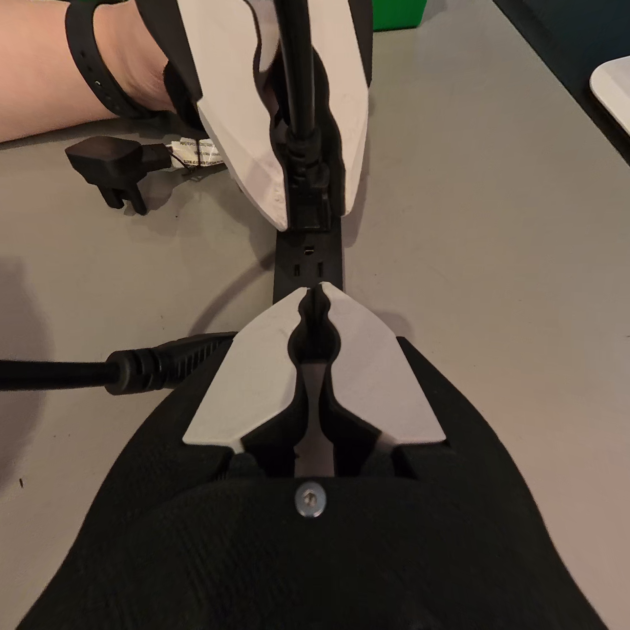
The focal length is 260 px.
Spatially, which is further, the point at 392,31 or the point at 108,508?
the point at 392,31

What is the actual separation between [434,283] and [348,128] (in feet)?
0.328

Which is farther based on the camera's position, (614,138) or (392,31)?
(392,31)

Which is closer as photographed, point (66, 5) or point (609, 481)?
point (609, 481)

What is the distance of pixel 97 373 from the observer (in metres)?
0.091

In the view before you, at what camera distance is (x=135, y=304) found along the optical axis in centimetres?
17.5

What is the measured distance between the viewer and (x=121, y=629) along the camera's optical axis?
0.037 m

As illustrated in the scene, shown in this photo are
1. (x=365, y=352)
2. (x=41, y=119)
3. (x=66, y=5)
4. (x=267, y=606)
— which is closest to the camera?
(x=267, y=606)

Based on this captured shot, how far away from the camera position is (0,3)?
0.169 metres

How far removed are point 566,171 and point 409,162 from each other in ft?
0.352

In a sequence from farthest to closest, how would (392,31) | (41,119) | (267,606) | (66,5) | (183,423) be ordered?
(392,31) > (41,119) > (66,5) > (183,423) > (267,606)

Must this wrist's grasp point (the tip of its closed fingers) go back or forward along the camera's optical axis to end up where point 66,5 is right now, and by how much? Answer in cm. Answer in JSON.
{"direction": "forward", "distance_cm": 2.5}

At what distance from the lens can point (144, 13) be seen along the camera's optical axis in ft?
0.306

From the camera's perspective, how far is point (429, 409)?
0.072 meters

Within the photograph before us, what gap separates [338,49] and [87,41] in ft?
0.567

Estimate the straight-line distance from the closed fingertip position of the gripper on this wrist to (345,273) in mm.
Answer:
40

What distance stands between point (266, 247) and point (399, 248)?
0.090 m

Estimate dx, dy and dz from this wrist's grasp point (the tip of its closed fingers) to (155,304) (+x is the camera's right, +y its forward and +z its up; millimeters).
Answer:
(-104, 29, 1)

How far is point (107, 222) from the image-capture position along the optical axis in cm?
19.7

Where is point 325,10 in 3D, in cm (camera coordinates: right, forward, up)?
(0.4, 11.1, 12.8)

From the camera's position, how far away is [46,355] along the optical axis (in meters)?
0.168

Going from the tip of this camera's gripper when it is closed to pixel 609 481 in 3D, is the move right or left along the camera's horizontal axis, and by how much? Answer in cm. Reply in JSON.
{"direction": "right", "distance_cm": 14.5}

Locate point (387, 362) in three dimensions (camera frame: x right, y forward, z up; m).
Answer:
(0.024, 0.087, -0.016)

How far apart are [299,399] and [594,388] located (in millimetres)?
168

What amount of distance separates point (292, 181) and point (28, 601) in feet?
0.791

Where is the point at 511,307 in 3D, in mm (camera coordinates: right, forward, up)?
(117, 158, 5)

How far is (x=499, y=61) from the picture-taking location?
0.222 metres
